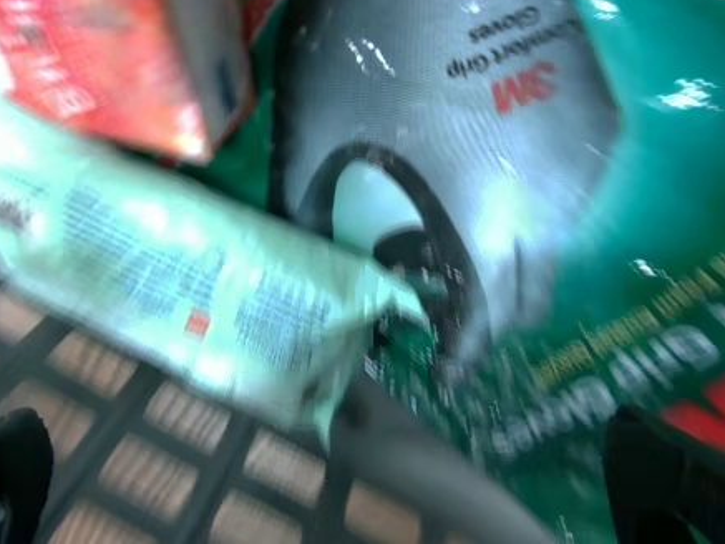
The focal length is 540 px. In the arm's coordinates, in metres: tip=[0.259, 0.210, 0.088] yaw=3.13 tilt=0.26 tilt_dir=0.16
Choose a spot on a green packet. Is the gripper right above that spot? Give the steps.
Green packet: pixel (223, 294)
Going straight down, the gripper lands at: (365, 319)
Error right in the picture ≈ -0.033 m
Error up in the picture ≈ 0.004 m
Picture right, in the arm's axes = (cos(yaw), sin(yaw)) = (cos(3.13), sin(3.13)) = (-1.000, 0.012)
Picture up, in the arm's axes = (-sin(yaw), cos(yaw)) = (-0.012, -1.000)
Move = error right × picture right + error up × picture up = -0.033 × (-1.000, 0.012) + 0.004 × (-0.012, -1.000) = (0.033, -0.004) m
Goal = tip + move = (0.259, 0.210) + (0.033, -0.004) = (0.292, 0.206) m
Length of the move = √(0.033² + (-0.004)²) = 0.033 m
Lined up (within 0.02 m)? 0.033 ≥ 0.02, so no
